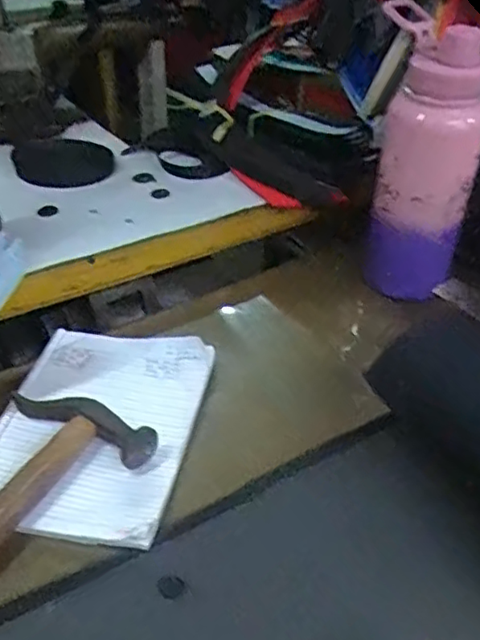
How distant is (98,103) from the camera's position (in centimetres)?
95.0

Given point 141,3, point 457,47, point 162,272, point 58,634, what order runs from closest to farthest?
point 58,634 → point 457,47 → point 162,272 → point 141,3

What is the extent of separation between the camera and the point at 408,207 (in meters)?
0.59

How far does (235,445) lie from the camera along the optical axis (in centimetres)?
55.8

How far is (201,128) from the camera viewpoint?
2.541ft

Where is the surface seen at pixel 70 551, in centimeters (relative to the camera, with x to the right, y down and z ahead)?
(-12.1, 16.5, 44.2)

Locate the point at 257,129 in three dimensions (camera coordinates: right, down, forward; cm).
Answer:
(2.1, -23.3, 76.8)

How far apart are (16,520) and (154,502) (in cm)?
9.5

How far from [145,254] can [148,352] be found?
12.8cm

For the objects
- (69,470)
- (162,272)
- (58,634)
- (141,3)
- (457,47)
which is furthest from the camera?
(141,3)

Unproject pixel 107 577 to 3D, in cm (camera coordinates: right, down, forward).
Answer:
(-8.6, 16.7, 40.1)

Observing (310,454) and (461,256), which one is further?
(461,256)

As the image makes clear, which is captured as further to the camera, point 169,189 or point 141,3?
point 141,3

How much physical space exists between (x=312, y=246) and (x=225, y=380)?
10.62 inches

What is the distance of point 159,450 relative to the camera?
476 mm

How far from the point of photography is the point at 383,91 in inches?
27.24

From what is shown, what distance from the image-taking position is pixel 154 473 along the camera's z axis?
1.515 ft

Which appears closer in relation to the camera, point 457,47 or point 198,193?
point 457,47

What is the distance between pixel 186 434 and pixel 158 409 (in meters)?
0.04

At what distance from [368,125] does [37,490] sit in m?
0.53

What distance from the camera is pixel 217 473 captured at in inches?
20.59

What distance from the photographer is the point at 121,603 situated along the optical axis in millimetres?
392

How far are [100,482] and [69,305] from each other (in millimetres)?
228
